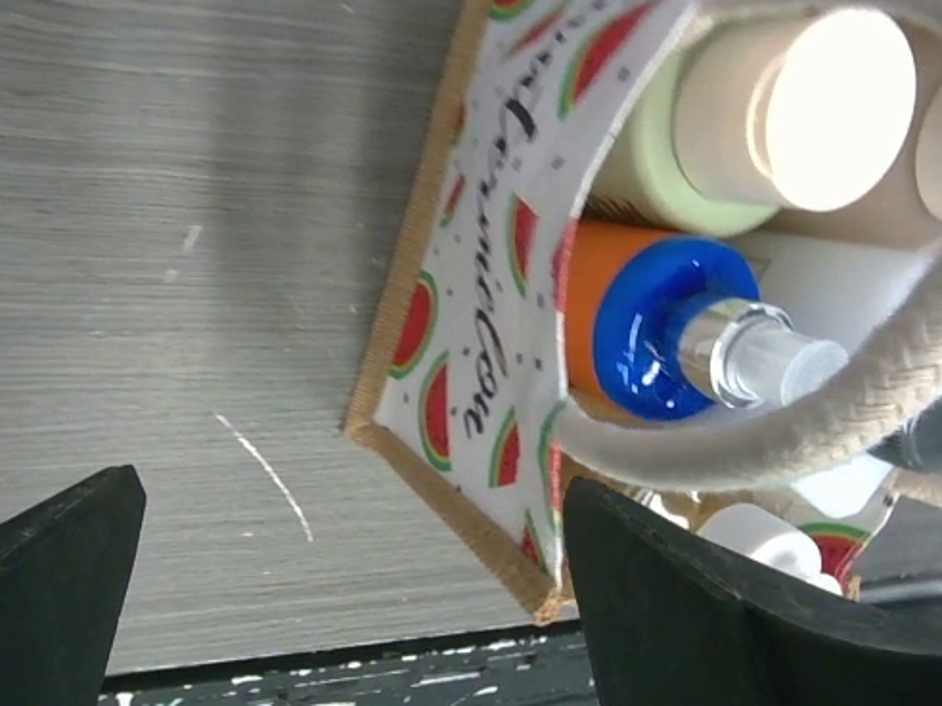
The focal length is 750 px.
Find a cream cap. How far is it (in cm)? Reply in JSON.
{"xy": [793, 111], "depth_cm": 17.8}
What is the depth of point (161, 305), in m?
0.299
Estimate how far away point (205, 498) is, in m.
0.331
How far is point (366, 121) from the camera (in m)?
0.302
